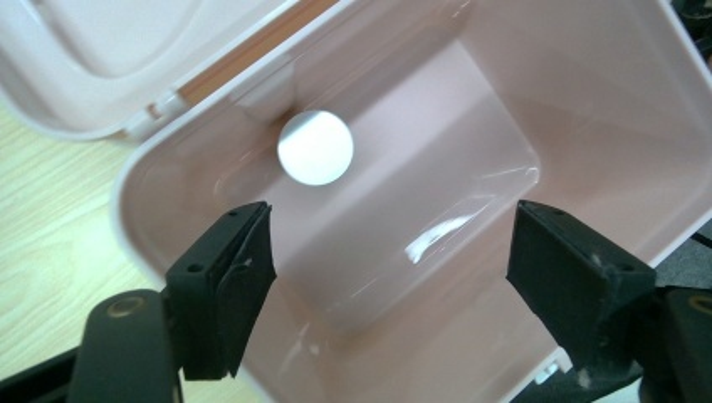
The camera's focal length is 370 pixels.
Q1. Camera distance of the white-capped bottle, in centimetres? No need to be exact.
A1. 19

Q2. 2 cm of clearance, enough for the white-capped bottle? Reply YES or NO.
A2. NO

